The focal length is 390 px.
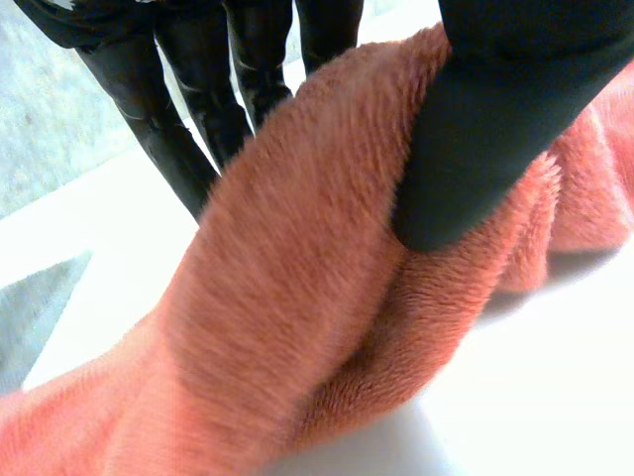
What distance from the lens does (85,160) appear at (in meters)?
0.582

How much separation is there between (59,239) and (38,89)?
264mm

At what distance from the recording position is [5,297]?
308 mm

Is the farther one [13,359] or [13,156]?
[13,156]

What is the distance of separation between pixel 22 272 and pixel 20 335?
0.454ft

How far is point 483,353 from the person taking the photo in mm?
146

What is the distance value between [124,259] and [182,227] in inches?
2.05

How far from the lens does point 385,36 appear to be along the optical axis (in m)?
0.613

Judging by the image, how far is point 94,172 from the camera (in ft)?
1.901

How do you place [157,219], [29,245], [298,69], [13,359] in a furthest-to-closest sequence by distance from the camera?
[298,69], [29,245], [157,219], [13,359]

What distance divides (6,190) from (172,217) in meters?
0.378

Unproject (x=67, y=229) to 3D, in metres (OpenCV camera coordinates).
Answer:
(-0.271, -0.013, 0.418)

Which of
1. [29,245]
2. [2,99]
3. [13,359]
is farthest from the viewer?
[2,99]

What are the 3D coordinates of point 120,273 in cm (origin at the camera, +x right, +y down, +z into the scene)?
(-15.0, 2.4, 29.4)

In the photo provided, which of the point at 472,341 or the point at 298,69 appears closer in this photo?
the point at 472,341

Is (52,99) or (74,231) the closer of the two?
(74,231)

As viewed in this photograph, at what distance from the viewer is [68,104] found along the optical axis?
547mm

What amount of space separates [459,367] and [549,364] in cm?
3.1

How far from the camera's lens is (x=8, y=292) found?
318mm

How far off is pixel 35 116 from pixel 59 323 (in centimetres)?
40.9

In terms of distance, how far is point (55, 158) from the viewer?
0.561 meters

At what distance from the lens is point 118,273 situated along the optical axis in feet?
0.969

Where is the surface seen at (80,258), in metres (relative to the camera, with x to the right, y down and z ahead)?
(-0.206, 0.015, 0.335)
